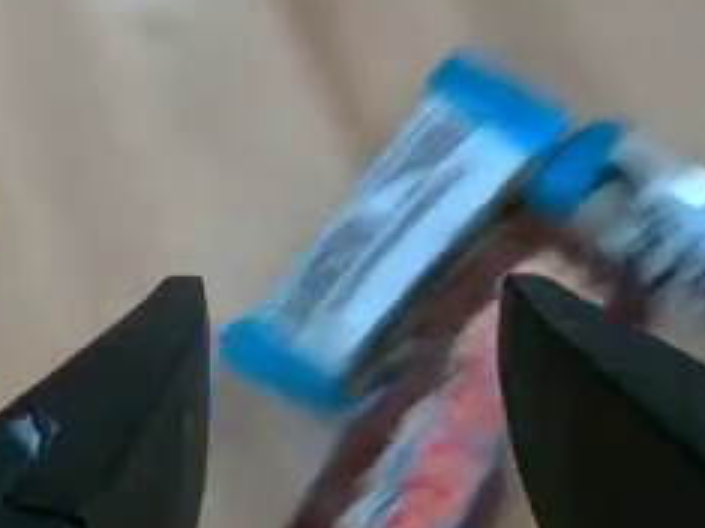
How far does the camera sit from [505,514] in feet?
0.704

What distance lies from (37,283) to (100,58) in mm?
64

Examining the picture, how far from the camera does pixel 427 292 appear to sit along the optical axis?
0.704ft

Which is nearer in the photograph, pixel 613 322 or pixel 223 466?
pixel 613 322

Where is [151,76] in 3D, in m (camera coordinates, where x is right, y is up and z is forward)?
(-0.054, 0.051, 0.257)

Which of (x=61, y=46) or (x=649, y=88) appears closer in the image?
(x=649, y=88)

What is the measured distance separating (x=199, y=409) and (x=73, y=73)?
0.192m

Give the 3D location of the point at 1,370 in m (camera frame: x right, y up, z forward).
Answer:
(-0.088, -0.027, 0.243)

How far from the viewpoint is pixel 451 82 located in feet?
0.764

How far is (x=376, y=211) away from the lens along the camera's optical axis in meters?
0.223

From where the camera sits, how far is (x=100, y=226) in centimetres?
24.8

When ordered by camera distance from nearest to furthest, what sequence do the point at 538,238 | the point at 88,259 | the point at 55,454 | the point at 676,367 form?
the point at 55,454 < the point at 676,367 < the point at 538,238 < the point at 88,259

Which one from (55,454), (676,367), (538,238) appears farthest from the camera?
(538,238)

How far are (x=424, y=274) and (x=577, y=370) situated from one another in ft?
0.412

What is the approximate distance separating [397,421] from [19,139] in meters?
0.133

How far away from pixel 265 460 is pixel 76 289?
6.5 cm

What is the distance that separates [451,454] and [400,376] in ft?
0.060

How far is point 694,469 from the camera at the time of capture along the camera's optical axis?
7.2 centimetres

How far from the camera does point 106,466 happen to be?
0.064 m

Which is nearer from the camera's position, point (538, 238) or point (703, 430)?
point (703, 430)

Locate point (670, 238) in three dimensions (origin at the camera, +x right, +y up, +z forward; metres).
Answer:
(0.066, 0.006, 0.207)

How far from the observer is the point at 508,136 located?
0.734 feet

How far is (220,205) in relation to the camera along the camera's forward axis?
0.244 m
